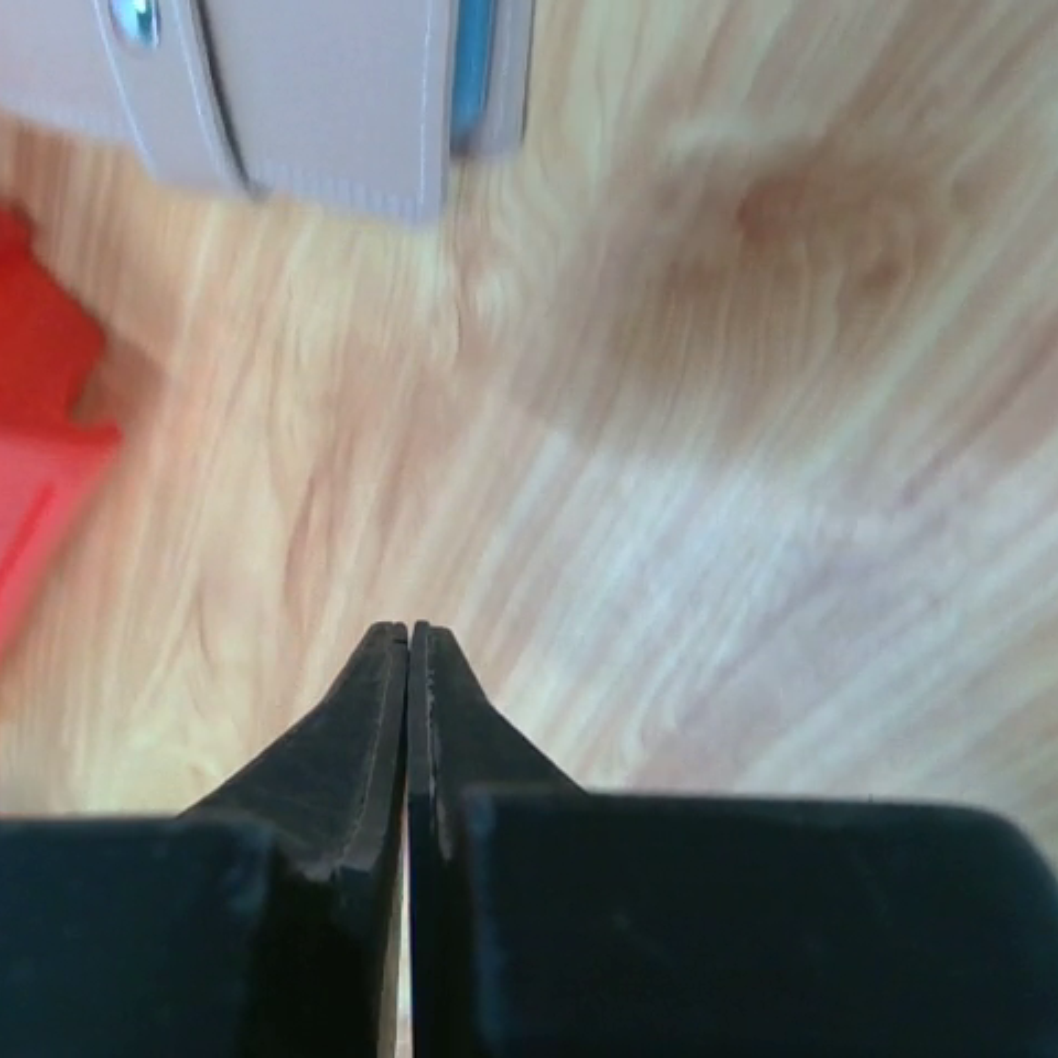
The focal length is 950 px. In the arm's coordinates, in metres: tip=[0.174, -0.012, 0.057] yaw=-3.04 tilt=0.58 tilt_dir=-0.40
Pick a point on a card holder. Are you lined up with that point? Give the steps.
Card holder: at (316, 100)
Where the gripper would land: (506, 489)
Offset right in the image ≈ -0.026 m
Offset up in the image ≈ 0.072 m
Image right, in the arm's axes = (cos(yaw), sin(yaw)) = (cos(-3.04), sin(-3.04)) = (-0.995, -0.101)
Image up, in the arm's axes = (-sin(yaw), cos(yaw)) = (0.101, -0.995)
Move = offset right × image right + offset up × image up = -0.026 × (-0.995, -0.101) + 0.072 × (0.101, -0.995) = (0.033, -0.069) m
New position = tip + move = (0.174, -0.012) + (0.033, -0.069) = (0.207, -0.081) m
Distance to move = √(0.033² + (-0.069)²) = 0.076 m
Lined up (within 0.02 m)? 0.076 ≥ 0.02, so no
